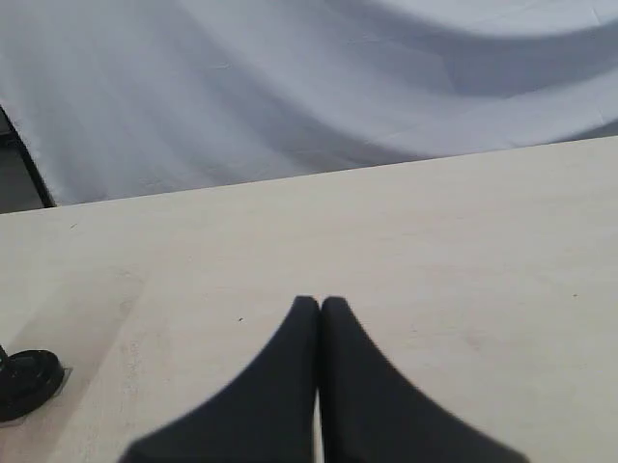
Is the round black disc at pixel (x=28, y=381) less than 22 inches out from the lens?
Yes
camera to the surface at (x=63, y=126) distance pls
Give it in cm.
It's 132.8 centimeters away.
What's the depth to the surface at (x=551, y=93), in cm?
The surface at (x=551, y=93) sits about 105.3 centimeters away.
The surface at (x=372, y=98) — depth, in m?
1.152 meters or so.
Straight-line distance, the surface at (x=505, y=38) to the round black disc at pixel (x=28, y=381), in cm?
Around 103.8 centimeters, point to point.
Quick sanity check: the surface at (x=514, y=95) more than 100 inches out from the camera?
No
